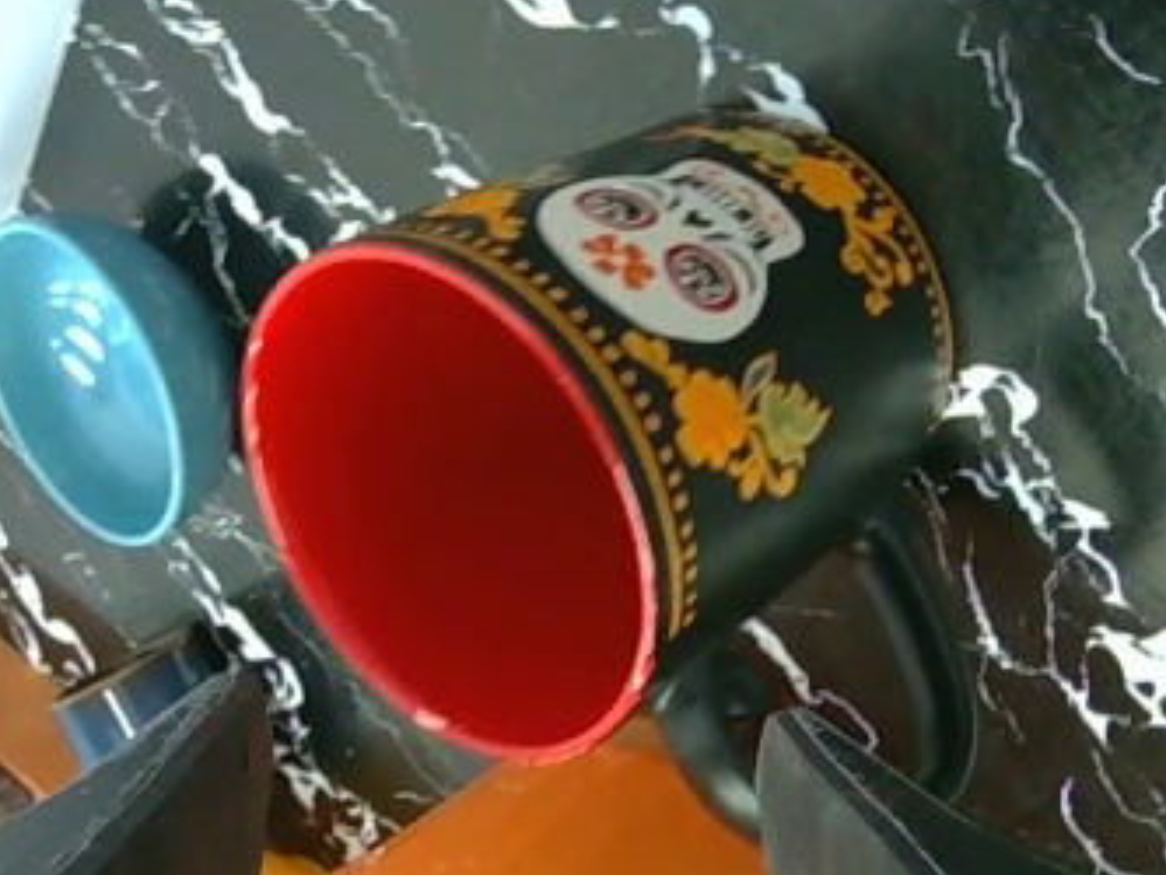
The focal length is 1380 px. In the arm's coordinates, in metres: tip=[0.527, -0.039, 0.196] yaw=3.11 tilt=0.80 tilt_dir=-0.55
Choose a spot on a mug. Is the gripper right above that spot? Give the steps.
Mug: at (730, 330)
Spot straight below the gripper: (1124, 313)
Error right in the picture ~ -0.042 m
Error up in the picture ~ 0.007 m
Picture right, in the arm's axes = (cos(yaw), sin(yaw)) = (cos(3.11), sin(3.11)) = (-1.000, 0.032)
Picture up, in the arm's axes = (-sin(yaw), cos(yaw)) = (-0.032, -1.000)
Move = error right * picture right + error up * picture up = -0.042 * (-1.000, 0.032) + 0.007 * (-0.032, -1.000) = (0.042, -0.008) m
Target = tip + move = (0.527, -0.039) + (0.042, -0.008) = (0.569, -0.047) m
Distance to move = sqrt(0.042**2 + (-0.008)**2) = 0.043 m
Lined up (within 0.02 m)? 0.043 >= 0.02, so no
